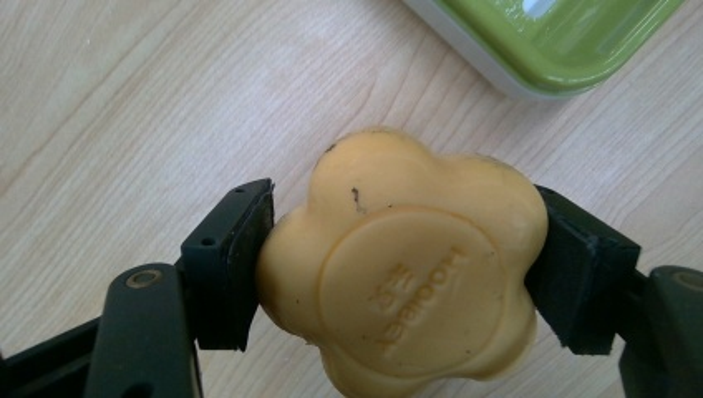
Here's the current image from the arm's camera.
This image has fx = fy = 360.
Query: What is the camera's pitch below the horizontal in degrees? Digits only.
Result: 79
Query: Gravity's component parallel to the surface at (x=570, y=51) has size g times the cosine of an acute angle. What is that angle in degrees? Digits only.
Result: 74
